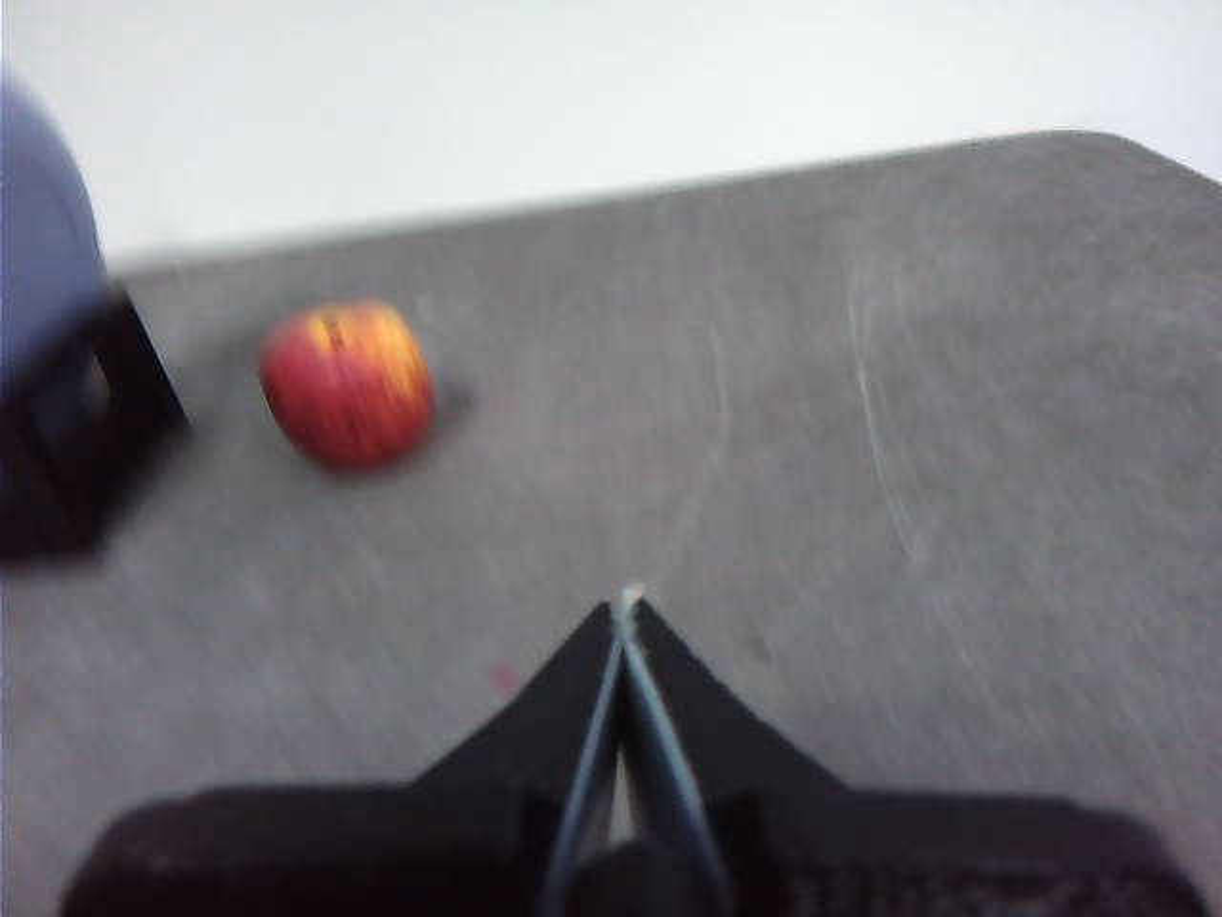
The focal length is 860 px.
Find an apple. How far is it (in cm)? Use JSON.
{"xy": [348, 379], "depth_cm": 38.8}
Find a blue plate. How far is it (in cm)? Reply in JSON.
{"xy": [42, 230], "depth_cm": 39.2}
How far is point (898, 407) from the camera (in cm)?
41.2
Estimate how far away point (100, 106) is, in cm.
67.1
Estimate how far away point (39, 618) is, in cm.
36.5
